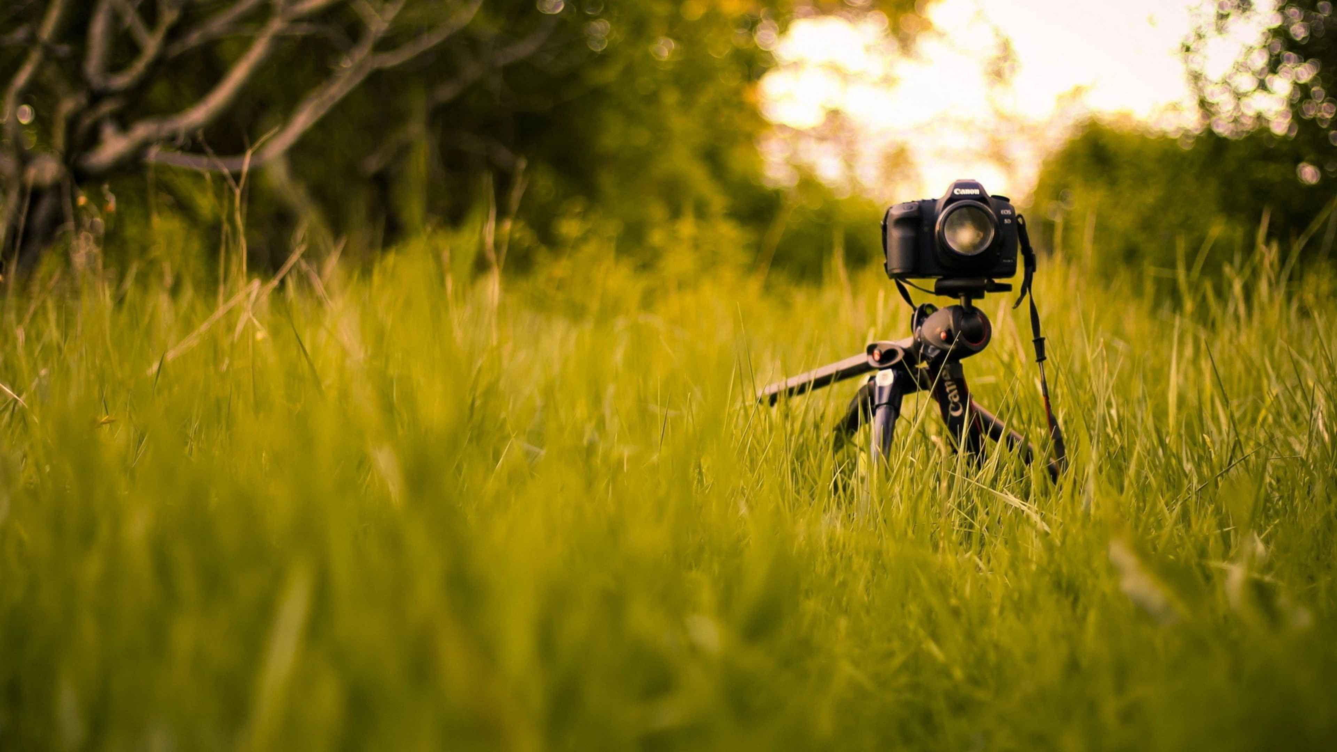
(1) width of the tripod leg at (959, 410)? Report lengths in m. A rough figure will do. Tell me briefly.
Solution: Measured across, the tripod leg at (959, 410) comes to 0.03 meters.
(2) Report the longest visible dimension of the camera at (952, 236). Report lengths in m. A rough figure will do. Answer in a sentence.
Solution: The object referred to as the camera at (952, 236) is roughly 0.15 meters long.
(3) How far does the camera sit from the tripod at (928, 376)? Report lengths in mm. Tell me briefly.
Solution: The depth of the tripod at (928, 376) is 1038 millimeters.
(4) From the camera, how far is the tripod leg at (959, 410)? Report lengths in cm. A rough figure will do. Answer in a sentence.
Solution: Along the camera's viewing axis, the tripod leg at (959, 410) is 103 centimeters out.
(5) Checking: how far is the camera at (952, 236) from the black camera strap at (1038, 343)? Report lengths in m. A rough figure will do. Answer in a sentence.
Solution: The direct distance between the camera at (952, 236) and the black camera strap at (1038, 343) works out to 0.15 meters.
